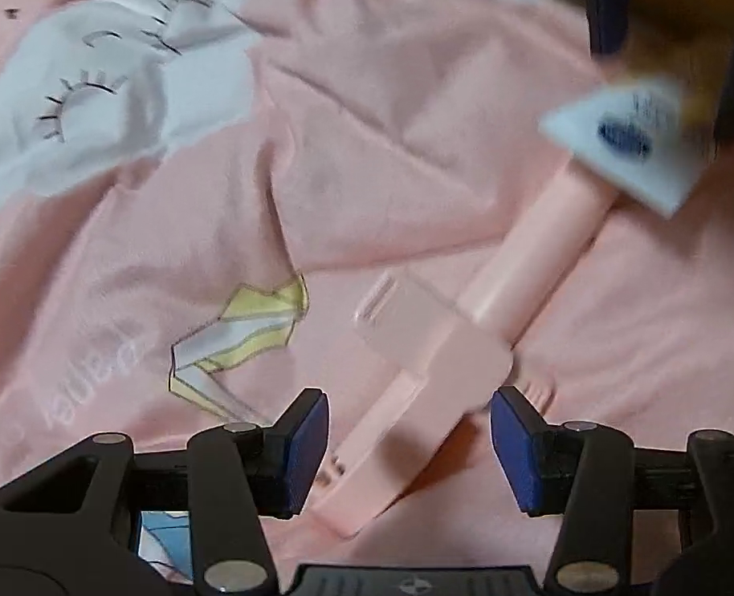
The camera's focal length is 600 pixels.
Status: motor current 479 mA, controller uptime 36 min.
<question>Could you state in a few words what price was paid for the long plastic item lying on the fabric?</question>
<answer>The photo cannot show its price.</answer>
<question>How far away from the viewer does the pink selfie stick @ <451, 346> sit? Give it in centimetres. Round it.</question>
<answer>20cm</answer>
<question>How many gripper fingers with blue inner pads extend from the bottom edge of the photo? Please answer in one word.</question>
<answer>Two</answer>
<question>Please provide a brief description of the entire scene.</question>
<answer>A pink plastic object with a long handle lies on wrinkled pink fabric printed with white and yellow designs. The dark fingers of a gripper, fitted with blue pads, are visible along the bottom edge. At the upper right, a blurred brown item appears beside a white piece bearing a dark blue mark.</answer>
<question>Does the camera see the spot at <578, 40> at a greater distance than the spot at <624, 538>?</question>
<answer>yes</answer>
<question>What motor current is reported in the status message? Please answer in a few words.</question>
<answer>479 mA</answer>
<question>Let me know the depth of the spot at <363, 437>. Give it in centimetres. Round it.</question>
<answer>21cm</answer>
